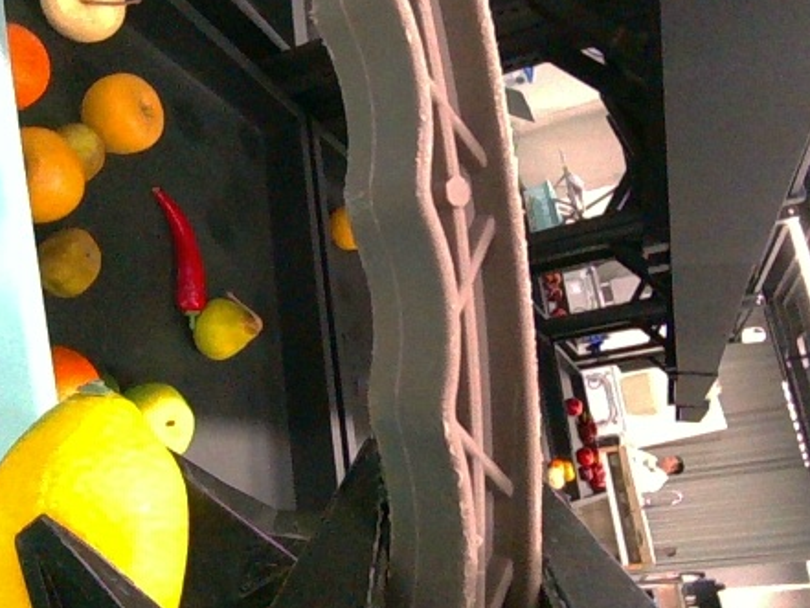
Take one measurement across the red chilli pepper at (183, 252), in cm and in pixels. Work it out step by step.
Physical size ≈ 13.8 cm
Edge pixels: (172, 197), (196, 312)
Apparent size = √((196 − 172)² + (312 − 197)²) = 117 px
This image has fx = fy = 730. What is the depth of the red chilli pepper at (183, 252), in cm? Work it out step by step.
Distance from the camera = focal length × physical size ÷ apparent size = 730 × 13.8 ÷ 117 = 86.1 cm
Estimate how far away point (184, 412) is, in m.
0.695
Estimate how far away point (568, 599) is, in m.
0.066
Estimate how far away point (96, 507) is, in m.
0.184
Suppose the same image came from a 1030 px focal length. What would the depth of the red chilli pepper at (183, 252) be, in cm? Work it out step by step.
Distance from the camera = focal length × physical size ÷ apparent size = 1030 × 13.8 ÷ 117 = 121.5 cm
